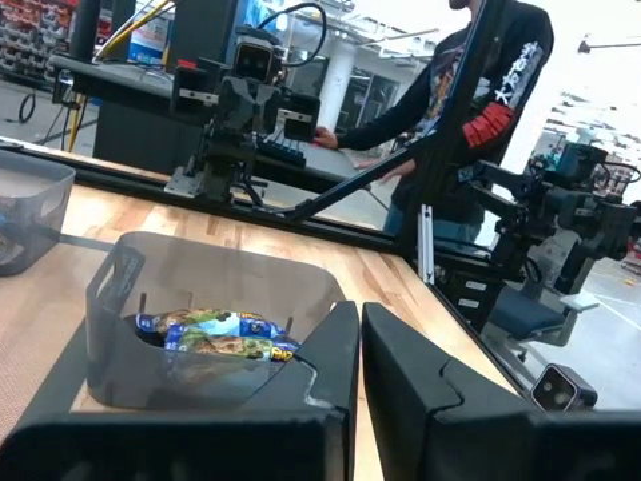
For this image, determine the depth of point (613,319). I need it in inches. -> 133.9 in
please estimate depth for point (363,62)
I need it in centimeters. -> 415.4 cm
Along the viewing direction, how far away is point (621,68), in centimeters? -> 406.8 cm
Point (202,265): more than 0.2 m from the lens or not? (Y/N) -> Y
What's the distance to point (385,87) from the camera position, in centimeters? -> 410.1 cm
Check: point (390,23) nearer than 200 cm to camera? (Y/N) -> N
